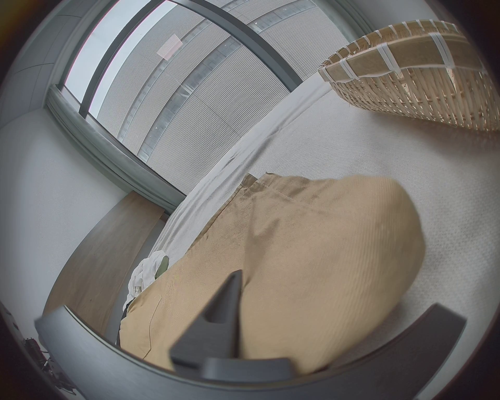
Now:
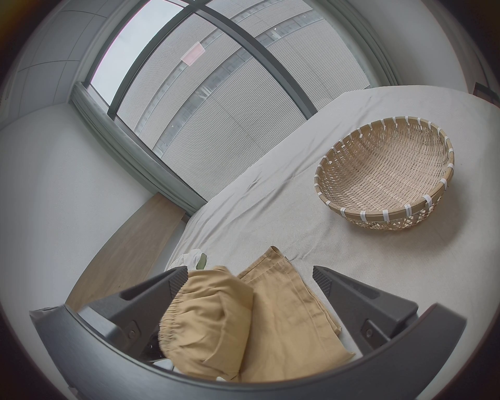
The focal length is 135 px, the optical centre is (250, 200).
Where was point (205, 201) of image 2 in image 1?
[185, 195]
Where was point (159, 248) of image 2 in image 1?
[134, 253]
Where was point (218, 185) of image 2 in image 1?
[198, 176]
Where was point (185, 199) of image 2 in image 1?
[164, 197]
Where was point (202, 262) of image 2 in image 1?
[163, 267]
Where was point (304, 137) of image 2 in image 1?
[291, 100]
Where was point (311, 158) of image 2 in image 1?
[301, 107]
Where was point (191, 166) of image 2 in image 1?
[165, 157]
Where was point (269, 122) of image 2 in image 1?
[249, 99]
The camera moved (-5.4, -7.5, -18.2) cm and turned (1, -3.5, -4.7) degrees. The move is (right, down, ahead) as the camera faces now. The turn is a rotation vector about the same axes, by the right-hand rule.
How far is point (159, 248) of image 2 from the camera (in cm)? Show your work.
In image 1: (134, 253)
Lens distortion: too large to triangulate
Depth ≈ 97.6 cm
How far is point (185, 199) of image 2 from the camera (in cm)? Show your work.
In image 1: (164, 197)
Lens distortion: too large to triangulate
Depth ≈ 134.6 cm
